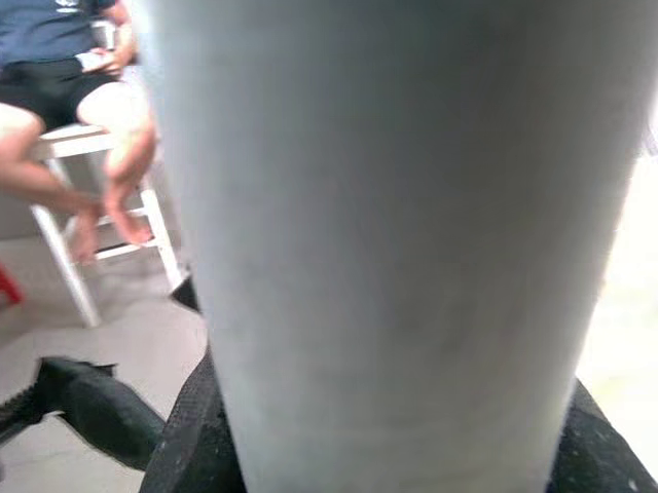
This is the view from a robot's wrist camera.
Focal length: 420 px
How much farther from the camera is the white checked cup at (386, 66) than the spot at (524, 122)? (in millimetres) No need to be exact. I don't see any white checked cup in this image.
Is there a seated person in this image? yes
